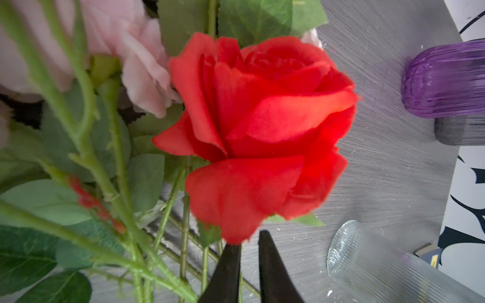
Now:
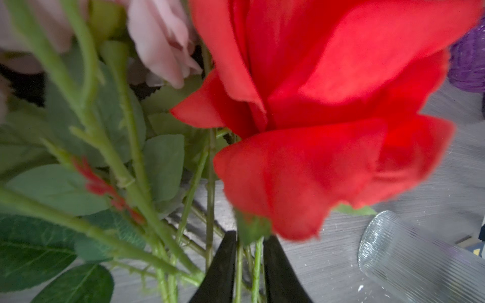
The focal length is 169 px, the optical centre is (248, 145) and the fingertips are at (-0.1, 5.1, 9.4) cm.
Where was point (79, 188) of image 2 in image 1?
[65, 200]
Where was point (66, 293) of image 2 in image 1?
[45, 298]
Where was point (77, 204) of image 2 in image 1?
[63, 215]
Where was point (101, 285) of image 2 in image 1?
[80, 291]
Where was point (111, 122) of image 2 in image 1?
[99, 143]
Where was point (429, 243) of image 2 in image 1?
[385, 250]
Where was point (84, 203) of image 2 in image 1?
[69, 214]
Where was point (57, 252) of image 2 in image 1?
[38, 260]
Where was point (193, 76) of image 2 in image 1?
[175, 105]
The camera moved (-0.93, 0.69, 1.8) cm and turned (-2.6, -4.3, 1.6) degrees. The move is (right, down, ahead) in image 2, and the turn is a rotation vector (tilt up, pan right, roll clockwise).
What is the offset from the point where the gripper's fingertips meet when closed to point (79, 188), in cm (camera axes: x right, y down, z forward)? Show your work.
Match in image 1: (65, 200)
Lens distortion: small
With the camera's turn undone = (65, 200) rotated by (2.6, 4.3, -1.6) degrees = (94, 192)
Parallax in x = 94 - 79 = 15 px
Pixels from centre = 94 - 248 = -154 px
Depth = (focal length * move right - pixels from centre * move ahead) / parallax = (169 * (-0.93) - (-154) * 1.8) / 15 = (-157.17 - (-277.2)) / 15 = 120.03 / 15 = 8.0 cm
Right of the camera = (x - centre x) * depth / focal length = (79 - 248) * 8.0 / 169 = -8.0 cm
Down from the camera = (y - centre y) * depth / focal length = (188 - 145) * 8.0 / 169 = 2.0 cm
From the fingertips = (right, down, depth) - fingertips = (-8.0, 2.0, 8.0) - (-0.1, 5.1, 9.4) = (-7.9, -3.1, -1.4) cm
If I closed now, would that point be between the fingertips? no
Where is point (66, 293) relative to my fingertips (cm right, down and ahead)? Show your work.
Match in image 1: (45, 298)
Lens distortion: small
With the camera's turn undone = (45, 298) rotated by (2.6, 4.3, -1.6) degrees = (84, 278)
Parallax in x = 84 - 66 = 18 px
Pixels from centre = 84 - 248 = -164 px
Depth = (focal length * move right - pixels from centre * move ahead) / parallax = (169 * (-0.93) - (-164) * 1.8) / 18 = (-157.17 - (-295.2)) / 18 = 138.03 / 18 = 7.7 cm
Right of the camera ≈ -8.2 cm
Down from the camera ≈ 6.3 cm
From the fingertips = (right, down, depth) - fingertips = (-8.2, 6.3, 7.7) - (-0.1, 5.1, 9.4) = (-8.1, 1.2, -1.7) cm
If I closed now, would that point be between the fingertips? no
